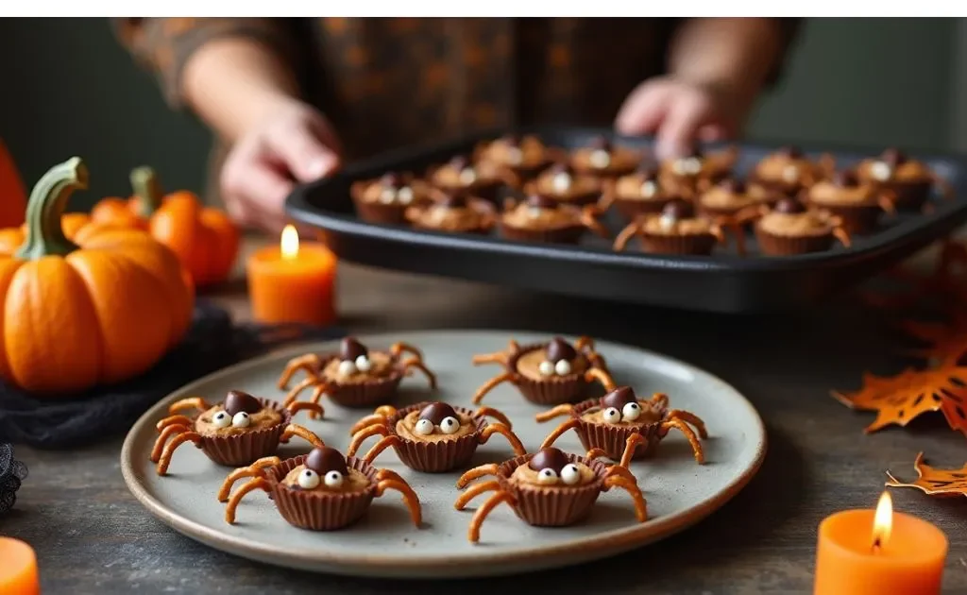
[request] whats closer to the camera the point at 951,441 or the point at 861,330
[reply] point at 951,441
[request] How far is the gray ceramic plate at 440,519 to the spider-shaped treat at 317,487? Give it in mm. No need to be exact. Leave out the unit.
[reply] 51
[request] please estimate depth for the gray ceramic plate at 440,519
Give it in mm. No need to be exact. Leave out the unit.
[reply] 714
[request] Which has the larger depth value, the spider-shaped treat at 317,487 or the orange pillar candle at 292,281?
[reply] orange pillar candle
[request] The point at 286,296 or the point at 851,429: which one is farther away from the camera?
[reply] point at 286,296
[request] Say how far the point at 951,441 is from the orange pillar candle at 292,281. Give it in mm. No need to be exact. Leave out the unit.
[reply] 363
